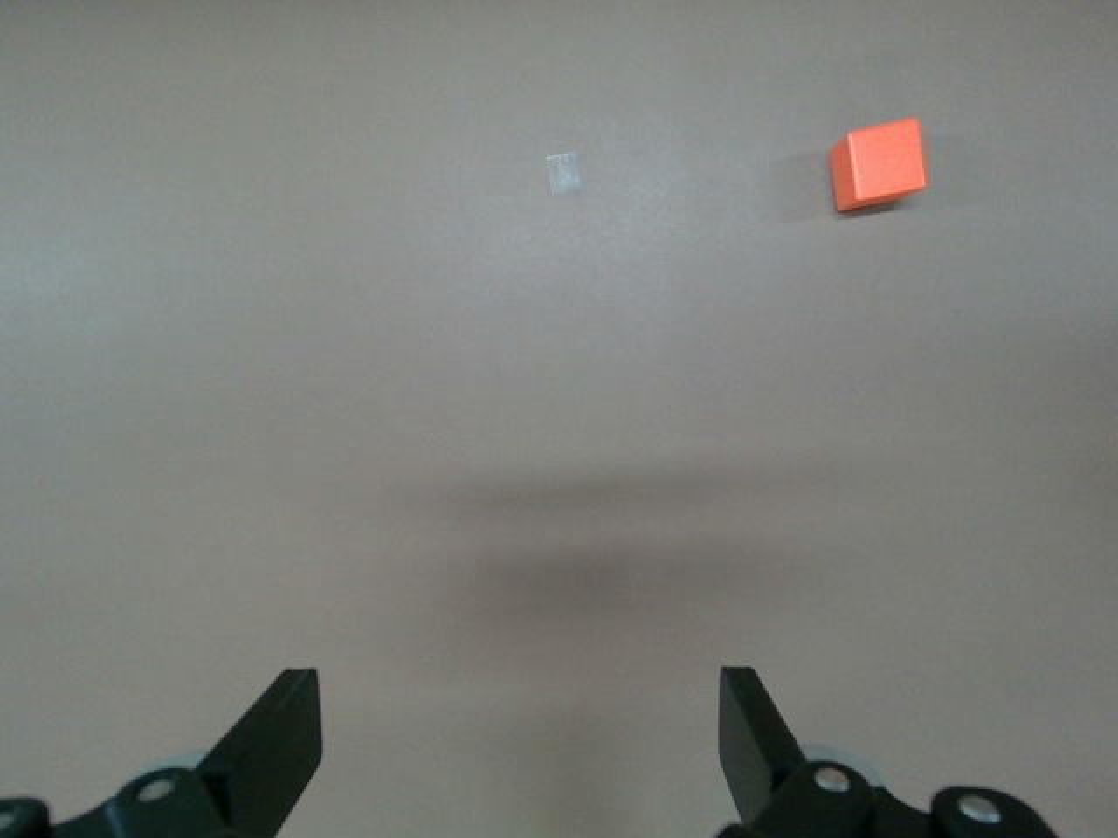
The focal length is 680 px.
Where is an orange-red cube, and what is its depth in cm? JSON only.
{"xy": [879, 157], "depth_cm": 48.2}
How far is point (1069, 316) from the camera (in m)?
0.525
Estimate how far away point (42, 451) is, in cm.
62.0
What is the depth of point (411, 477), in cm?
59.1
